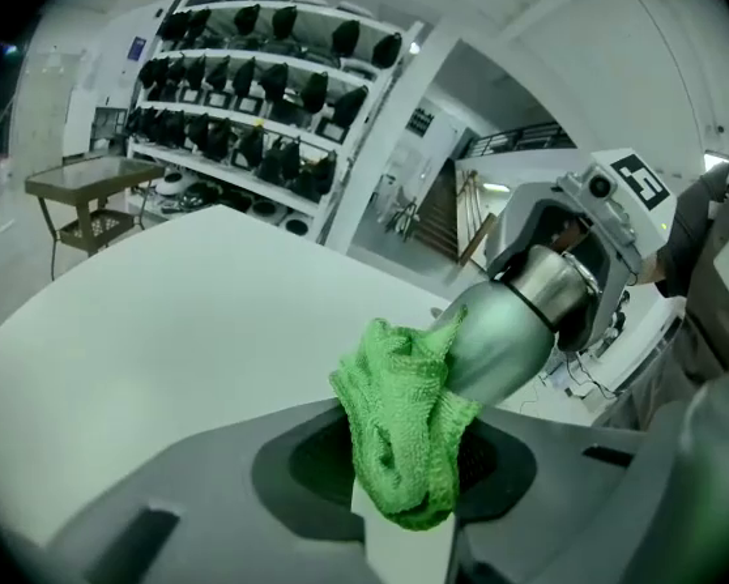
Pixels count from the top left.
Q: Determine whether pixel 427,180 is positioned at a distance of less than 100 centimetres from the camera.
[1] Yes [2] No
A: 2
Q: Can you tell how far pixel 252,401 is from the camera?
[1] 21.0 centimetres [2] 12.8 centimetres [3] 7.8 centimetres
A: 2
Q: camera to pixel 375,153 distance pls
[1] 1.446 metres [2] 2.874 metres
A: 1
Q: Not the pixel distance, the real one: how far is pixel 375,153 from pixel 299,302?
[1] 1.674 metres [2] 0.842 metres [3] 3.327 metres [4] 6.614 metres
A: 1
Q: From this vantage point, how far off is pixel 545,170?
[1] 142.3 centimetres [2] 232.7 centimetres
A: 2
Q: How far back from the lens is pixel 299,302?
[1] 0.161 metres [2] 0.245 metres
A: 2
